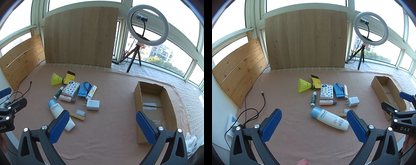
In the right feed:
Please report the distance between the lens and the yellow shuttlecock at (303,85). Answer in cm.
about 33.9 centimetres
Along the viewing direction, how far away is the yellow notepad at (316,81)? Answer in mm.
about 393 millimetres
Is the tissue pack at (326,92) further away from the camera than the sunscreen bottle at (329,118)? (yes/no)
yes
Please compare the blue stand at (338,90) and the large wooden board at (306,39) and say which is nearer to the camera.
the blue stand
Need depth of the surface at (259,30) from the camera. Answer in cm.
about 37.0 centimetres
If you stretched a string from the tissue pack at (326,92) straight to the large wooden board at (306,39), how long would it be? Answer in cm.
about 34.4 centimetres
